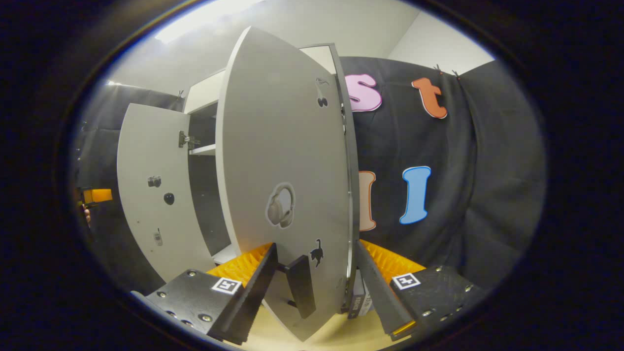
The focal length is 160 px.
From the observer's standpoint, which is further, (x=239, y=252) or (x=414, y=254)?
(x=414, y=254)

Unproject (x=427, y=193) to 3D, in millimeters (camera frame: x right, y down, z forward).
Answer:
(524, 91, 576)

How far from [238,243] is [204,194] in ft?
1.606

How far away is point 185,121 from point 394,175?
822 mm

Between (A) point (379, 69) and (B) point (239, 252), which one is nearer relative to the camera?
(B) point (239, 252)

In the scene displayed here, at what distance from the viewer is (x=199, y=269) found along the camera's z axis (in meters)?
0.331

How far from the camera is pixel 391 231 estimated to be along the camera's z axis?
2.071ft

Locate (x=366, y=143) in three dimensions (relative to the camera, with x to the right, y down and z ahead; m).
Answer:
(0.218, -0.149, 0.597)

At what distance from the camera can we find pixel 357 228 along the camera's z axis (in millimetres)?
324

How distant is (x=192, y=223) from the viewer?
1.250ft

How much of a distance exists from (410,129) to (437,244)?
708 millimetres

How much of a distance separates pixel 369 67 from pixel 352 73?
109mm

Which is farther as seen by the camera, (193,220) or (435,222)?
(435,222)

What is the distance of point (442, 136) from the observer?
531 millimetres

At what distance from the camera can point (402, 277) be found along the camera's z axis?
6.5 cm

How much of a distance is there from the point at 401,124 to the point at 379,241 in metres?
0.615

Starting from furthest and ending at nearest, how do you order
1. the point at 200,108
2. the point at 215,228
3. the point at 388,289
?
1. the point at 215,228
2. the point at 200,108
3. the point at 388,289

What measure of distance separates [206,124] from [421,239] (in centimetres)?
114.8

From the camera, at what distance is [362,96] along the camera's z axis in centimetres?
57.3

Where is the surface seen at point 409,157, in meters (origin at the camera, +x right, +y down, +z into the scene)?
(0.409, -0.089, 0.573)

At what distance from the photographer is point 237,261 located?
0.318ft

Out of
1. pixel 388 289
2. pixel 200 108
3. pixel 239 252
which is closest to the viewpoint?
pixel 388 289

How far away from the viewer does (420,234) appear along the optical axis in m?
0.605
